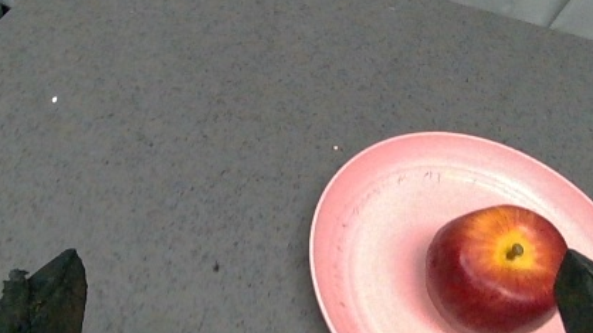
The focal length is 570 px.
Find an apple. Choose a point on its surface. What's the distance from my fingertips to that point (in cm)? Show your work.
Where the fingertips would meet: pixel (320, 270), depth ≈ 10.2 cm
Apple: pixel (492, 261), depth ≈ 31.5 cm
Forward = object depth − fingertip depth = 31.5 − 10.2 = 21.3 cm
Right of the fingertips ≈ 11.8 cm
Down from the fingertips ≈ 3.4 cm
Distance = √(forward² + right² + down²) = √(21.3² + 11.8² + 3.4²) = 24.6 cm
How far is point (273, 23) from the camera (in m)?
0.545
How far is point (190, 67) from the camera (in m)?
0.493
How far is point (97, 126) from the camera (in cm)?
43.8
